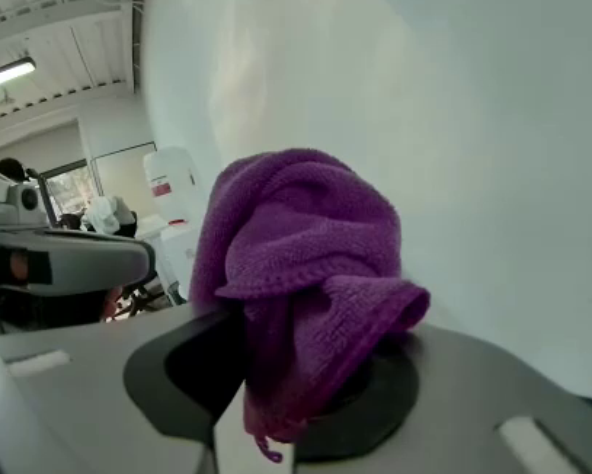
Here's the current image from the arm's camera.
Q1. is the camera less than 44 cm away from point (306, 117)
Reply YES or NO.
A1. YES

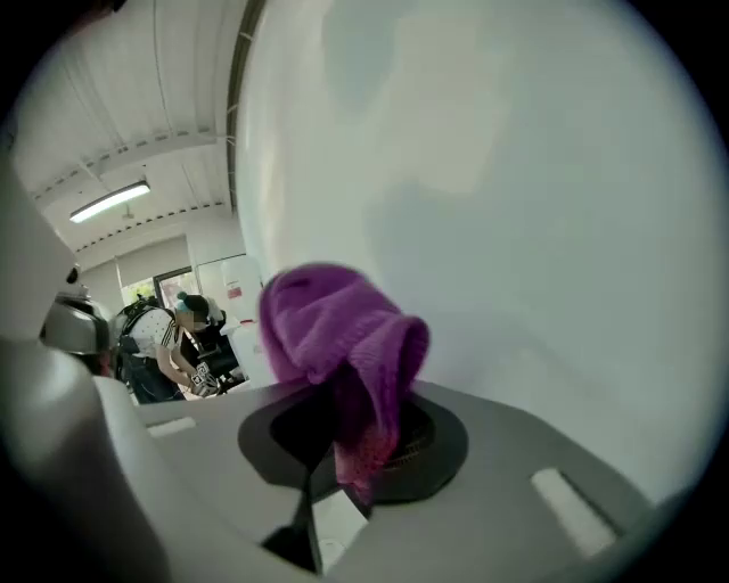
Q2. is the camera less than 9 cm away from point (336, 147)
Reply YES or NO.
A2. NO

